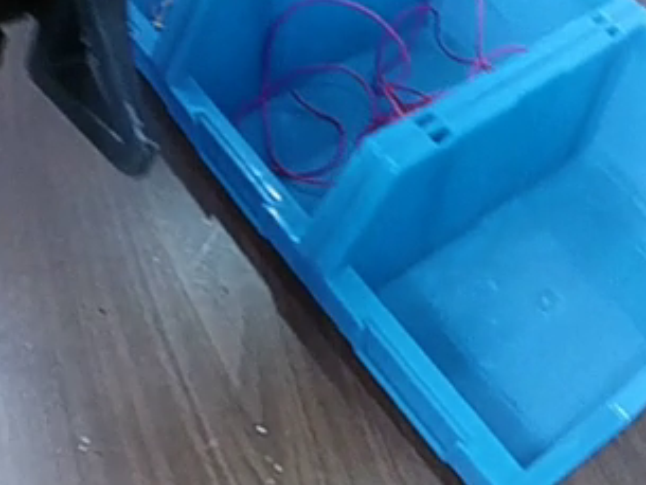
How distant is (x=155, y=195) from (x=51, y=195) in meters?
0.066

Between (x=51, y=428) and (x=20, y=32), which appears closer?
(x=51, y=428)

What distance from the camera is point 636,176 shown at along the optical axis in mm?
432

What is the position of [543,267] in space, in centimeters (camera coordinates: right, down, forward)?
(12.9, 1.6, 40.9)

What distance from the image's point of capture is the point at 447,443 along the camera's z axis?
0.319m

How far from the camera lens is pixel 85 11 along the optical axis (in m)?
0.208

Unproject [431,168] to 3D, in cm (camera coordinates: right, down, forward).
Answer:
(4.9, -3.3, 32.3)

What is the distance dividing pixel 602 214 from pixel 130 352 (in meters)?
0.293

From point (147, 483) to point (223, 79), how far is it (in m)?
0.238

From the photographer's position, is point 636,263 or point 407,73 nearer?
point 636,263

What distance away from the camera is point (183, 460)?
0.345 m

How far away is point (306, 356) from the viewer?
37.9 cm

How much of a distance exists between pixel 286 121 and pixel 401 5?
0.387 ft

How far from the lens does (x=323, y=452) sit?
13.86 inches

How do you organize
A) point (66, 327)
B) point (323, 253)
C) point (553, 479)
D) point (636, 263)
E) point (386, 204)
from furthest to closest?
point (636, 263), point (66, 327), point (323, 253), point (386, 204), point (553, 479)

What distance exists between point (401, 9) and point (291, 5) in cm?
10.2

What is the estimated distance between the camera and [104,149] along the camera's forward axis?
0.720 ft

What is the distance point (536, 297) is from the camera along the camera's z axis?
39.9cm

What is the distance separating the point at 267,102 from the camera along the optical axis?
0.465 metres

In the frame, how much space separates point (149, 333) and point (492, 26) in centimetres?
30.4

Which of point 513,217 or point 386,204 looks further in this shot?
point 513,217

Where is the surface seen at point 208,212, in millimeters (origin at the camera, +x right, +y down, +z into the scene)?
(-68, -17, 423)

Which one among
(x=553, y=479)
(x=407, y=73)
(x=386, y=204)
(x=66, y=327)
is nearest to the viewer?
(x=553, y=479)
